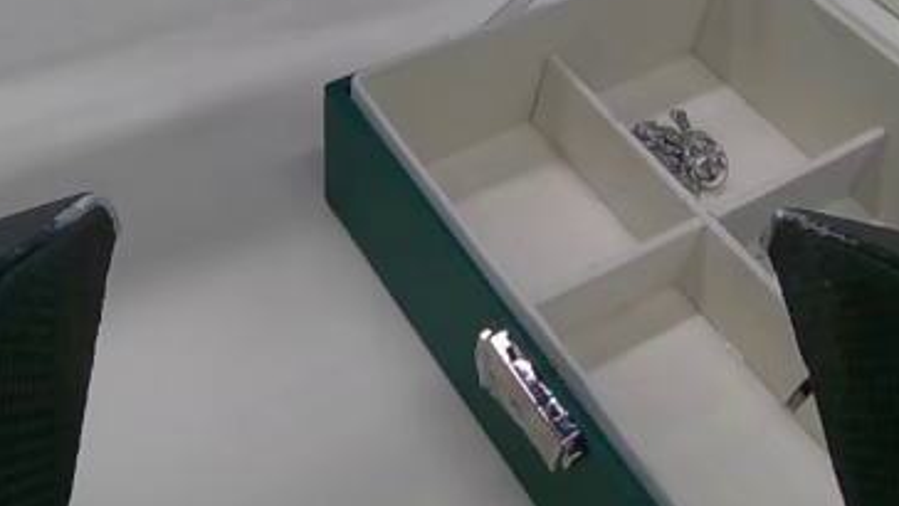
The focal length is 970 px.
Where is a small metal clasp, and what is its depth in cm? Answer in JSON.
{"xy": [505, 369], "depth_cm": 23.6}
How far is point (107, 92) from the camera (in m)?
0.37
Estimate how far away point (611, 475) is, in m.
0.22
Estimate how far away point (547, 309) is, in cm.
27.4
